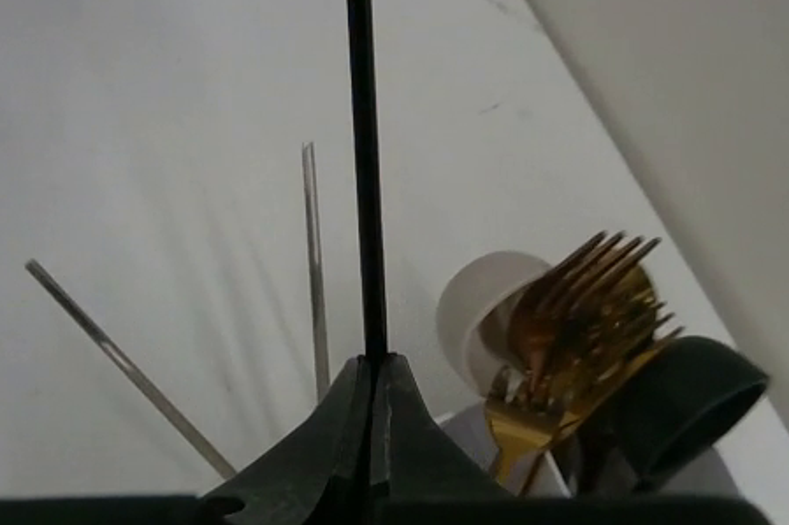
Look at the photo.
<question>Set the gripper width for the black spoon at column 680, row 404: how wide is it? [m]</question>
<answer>0.047</answer>
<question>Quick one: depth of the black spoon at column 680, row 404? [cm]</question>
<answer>19.5</answer>
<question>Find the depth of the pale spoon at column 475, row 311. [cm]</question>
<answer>20.3</answer>
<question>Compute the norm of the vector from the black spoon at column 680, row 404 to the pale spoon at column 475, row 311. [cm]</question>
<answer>6.3</answer>
